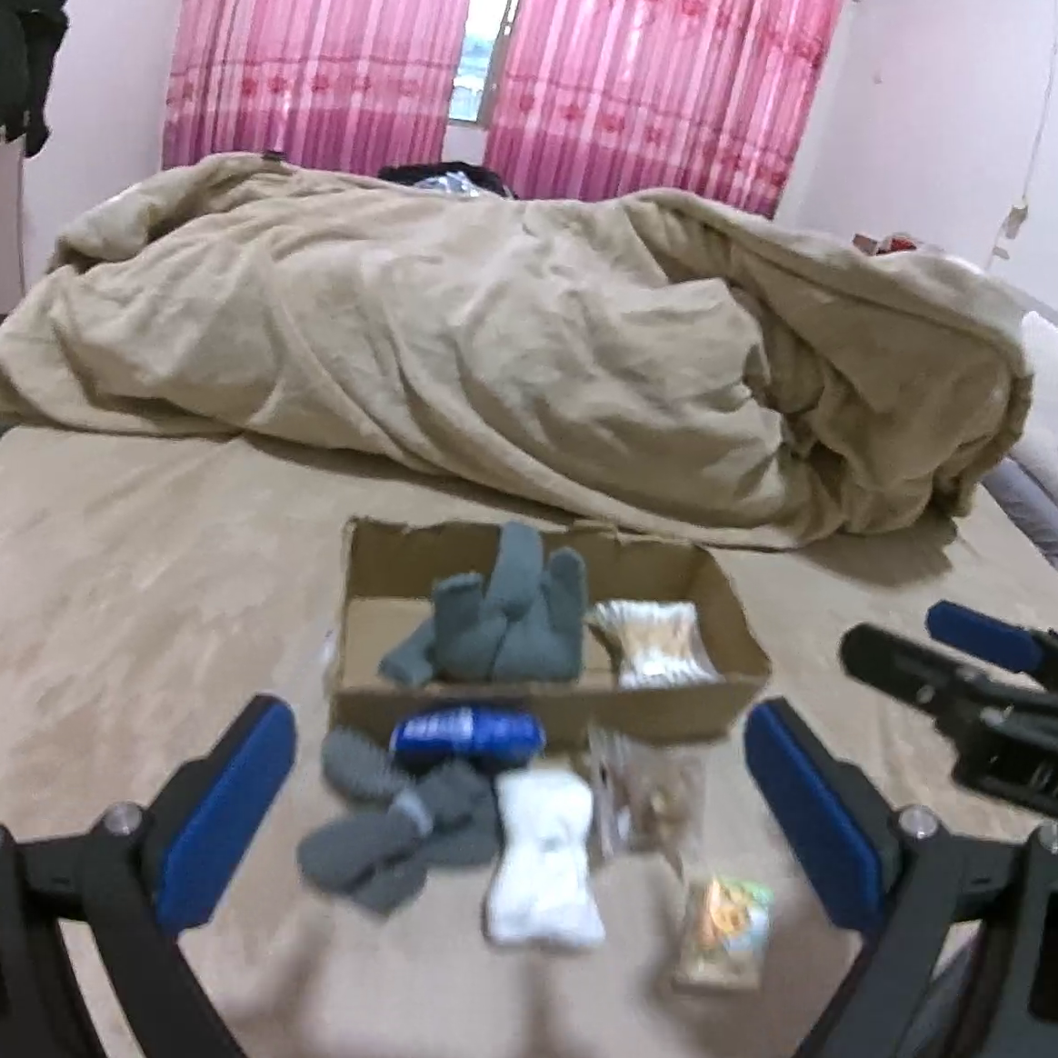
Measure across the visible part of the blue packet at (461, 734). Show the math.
True size ~ 7.3 cm
Edge pixels: (392, 731), (545, 738)
Size in the image = sqrt((545 - 392)**2 + (738 - 731)**2) = 153 px
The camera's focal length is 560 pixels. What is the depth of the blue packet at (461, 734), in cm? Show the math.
Depth = focal length * true size / size in the image = 560 * 7.3 / 153 = 26.7 cm
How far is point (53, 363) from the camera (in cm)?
41.4
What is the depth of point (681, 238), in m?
0.534
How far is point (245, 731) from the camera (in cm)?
9.4
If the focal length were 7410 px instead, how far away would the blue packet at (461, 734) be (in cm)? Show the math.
Depth = focal length * true size / size in the image = 7410 * 7.3 / 153 = 353.5 cm
